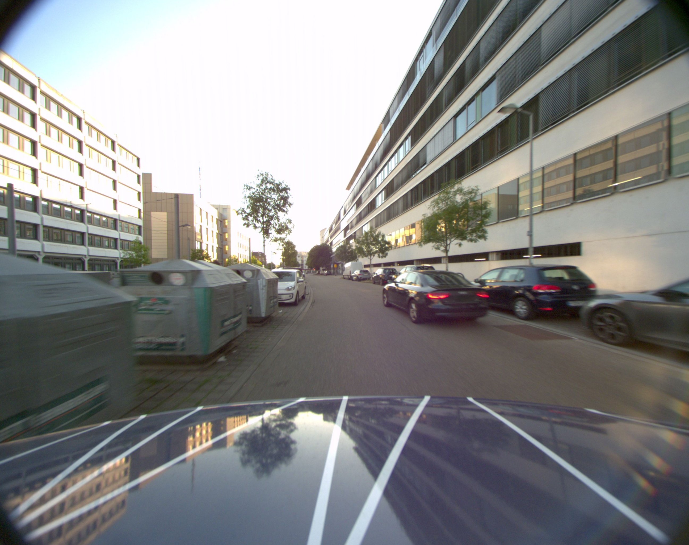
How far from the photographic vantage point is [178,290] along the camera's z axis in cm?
331

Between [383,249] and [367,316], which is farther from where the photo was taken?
[383,249]

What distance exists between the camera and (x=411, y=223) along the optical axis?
86.2 feet

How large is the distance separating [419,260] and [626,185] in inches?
690

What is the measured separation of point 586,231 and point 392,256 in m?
22.8

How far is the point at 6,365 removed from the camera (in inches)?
54.5

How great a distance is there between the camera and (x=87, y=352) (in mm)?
1795

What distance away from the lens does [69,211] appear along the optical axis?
32.1m

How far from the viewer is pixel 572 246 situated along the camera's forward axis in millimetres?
11041

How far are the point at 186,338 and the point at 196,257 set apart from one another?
211 feet

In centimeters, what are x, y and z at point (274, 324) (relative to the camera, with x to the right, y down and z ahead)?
(-212, 145, 720)

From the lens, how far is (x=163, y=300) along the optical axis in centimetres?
331

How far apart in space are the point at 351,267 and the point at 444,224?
2106 cm

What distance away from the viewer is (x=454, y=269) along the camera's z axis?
19.0 m

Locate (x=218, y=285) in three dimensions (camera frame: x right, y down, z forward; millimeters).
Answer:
(-2138, 166, 4056)

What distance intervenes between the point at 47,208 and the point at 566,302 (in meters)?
48.4

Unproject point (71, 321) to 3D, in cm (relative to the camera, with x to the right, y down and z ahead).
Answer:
(-198, 34, 175)

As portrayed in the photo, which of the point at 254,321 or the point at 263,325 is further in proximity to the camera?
the point at 263,325

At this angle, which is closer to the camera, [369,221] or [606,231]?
[606,231]

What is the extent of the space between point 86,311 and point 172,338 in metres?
1.53

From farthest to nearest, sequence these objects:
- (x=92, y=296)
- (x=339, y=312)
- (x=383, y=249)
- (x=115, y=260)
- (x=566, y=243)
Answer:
(x=115, y=260) > (x=383, y=249) > (x=566, y=243) > (x=339, y=312) > (x=92, y=296)

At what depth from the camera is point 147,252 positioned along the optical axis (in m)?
31.6

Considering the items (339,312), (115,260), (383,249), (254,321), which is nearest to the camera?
(254,321)
